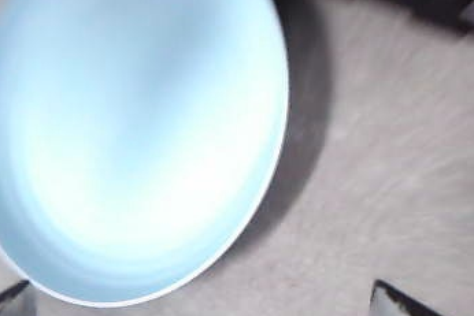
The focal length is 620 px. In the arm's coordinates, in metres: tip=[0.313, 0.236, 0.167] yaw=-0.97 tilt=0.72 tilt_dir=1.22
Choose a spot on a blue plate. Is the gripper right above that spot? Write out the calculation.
Blue plate: at (128, 110)
Spot straight below the gripper: (364, 301)
Offset right in the picture ~ -0.124 m
Offset up in the picture ~ 0.103 m
Picture right, in the arm's axes = (cos(yaw), sin(yaw)) = (cos(-0.97), sin(-0.97)) = (0.565, -0.825)
Picture up, in the arm's axes = (-sin(yaw), cos(yaw)) = (0.825, 0.565)
Move = offset right * picture right + offset up * picture up = -0.124 * (0.565, -0.825) + 0.103 * (0.825, 0.565) = (0.015, 0.160) m
Goal = tip + move = (0.313, 0.236) + (0.015, 0.160) = (0.328, 0.396) m
Length of the move = sqrt(0.015**2 + 0.160**2) = 0.161 m
Lined up (within 0.02 m)? 0.161 >= 0.02, so no
